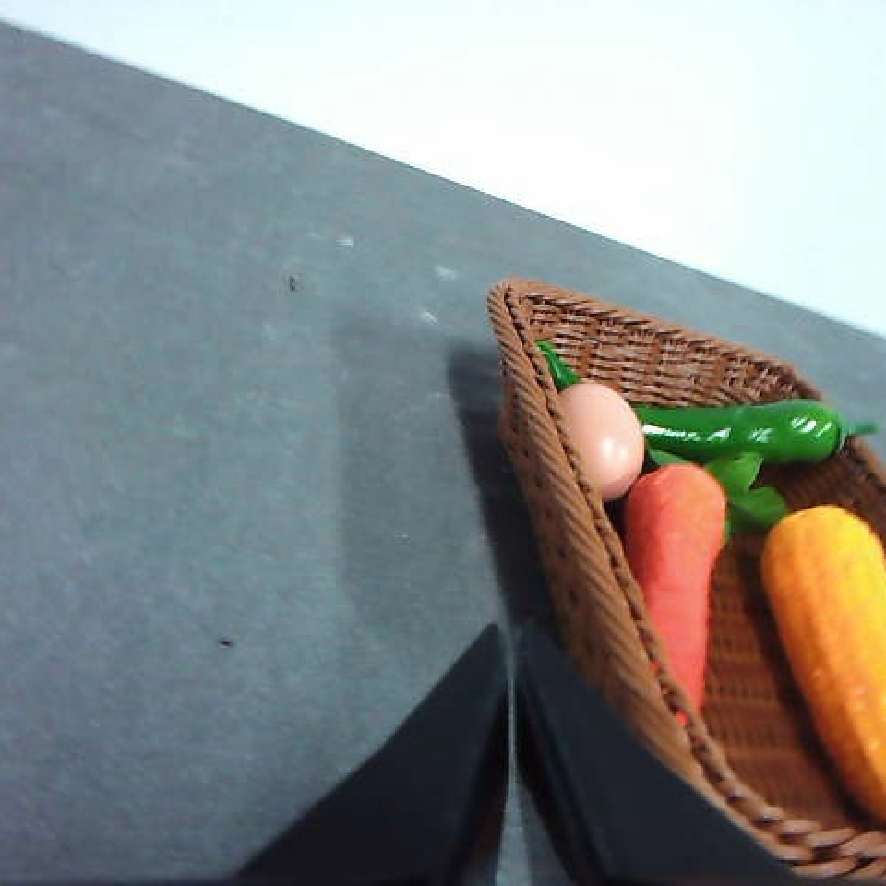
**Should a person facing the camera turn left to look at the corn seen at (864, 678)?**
Yes.

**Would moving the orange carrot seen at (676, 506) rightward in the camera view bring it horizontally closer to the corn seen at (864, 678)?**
Yes.

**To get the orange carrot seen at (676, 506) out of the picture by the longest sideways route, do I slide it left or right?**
Left.

